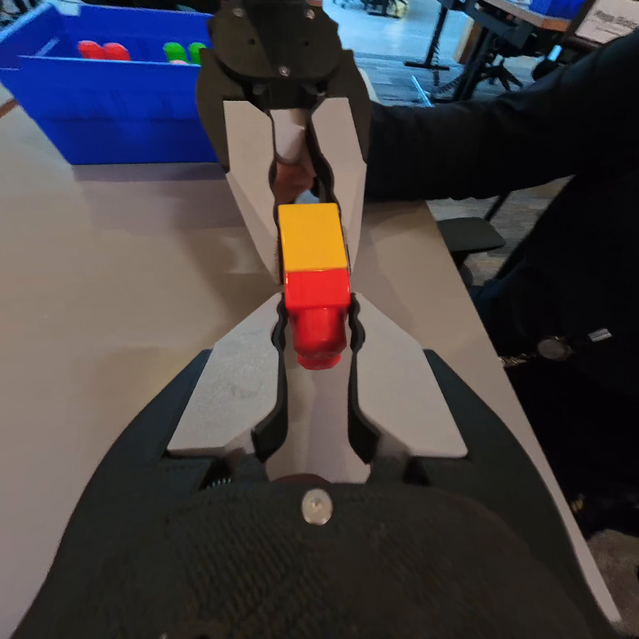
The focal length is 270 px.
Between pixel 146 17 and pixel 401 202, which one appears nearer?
pixel 401 202

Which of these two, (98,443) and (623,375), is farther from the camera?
(623,375)

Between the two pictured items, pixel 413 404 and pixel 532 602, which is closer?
pixel 532 602

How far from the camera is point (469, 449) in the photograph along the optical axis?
63mm

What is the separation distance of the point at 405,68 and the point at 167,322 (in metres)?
4.27

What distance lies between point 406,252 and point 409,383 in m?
0.25

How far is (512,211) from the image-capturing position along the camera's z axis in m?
1.74

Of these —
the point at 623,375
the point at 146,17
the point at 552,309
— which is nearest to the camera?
the point at 623,375

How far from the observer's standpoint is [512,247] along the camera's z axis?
1545 millimetres

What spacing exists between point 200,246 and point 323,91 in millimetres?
180

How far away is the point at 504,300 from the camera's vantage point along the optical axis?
376mm

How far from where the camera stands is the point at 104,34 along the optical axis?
0.37m

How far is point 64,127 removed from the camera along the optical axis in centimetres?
29.6

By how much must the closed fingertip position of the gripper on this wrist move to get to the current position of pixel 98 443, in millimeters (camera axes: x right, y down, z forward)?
(-143, 95, 21)

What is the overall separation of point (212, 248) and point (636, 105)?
0.43 metres

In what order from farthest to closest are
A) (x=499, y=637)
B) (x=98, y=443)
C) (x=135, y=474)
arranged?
(x=98, y=443) > (x=135, y=474) > (x=499, y=637)

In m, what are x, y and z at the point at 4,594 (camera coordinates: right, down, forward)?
(-0.158, 0.138, 0.134)

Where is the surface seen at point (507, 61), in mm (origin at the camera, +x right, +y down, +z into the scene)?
(2205, -3031, 3152)

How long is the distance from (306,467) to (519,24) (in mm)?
2501

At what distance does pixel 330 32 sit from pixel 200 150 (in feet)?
0.83

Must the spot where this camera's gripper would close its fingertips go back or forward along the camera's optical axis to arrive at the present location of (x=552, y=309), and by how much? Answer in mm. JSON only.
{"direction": "forward", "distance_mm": 160}

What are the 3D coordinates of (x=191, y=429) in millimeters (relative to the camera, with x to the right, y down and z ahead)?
(-32, 28, 67)

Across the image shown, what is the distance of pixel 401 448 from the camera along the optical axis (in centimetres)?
6.4

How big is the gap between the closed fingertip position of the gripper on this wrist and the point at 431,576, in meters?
0.12

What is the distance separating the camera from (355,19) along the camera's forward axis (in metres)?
4.10

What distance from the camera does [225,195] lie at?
1.068ft

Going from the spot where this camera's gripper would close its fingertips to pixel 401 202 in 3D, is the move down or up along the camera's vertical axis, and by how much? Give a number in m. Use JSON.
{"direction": "up", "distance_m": 0.136}
